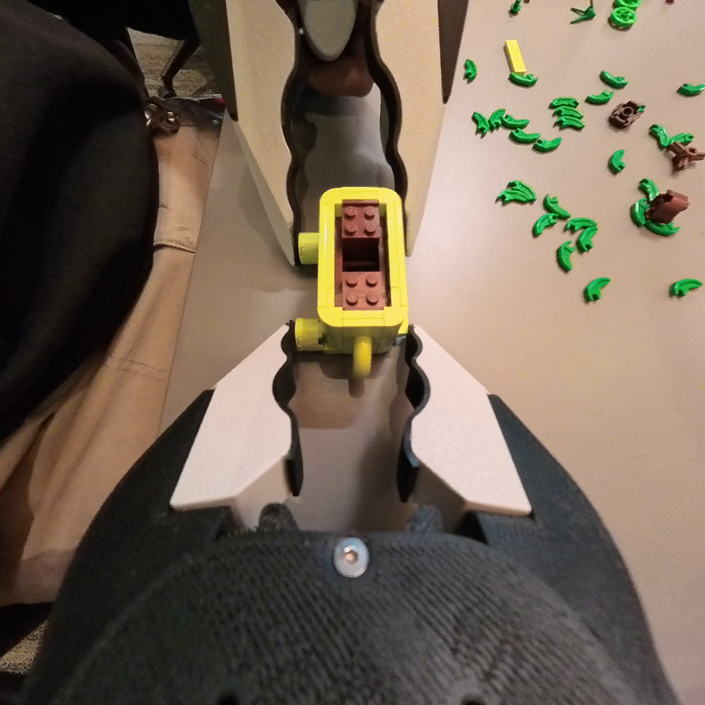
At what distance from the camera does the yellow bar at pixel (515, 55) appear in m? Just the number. 0.212
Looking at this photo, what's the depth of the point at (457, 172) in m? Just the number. 0.188
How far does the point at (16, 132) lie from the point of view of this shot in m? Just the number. 0.128
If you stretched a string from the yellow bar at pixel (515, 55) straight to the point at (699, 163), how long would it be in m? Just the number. 0.143
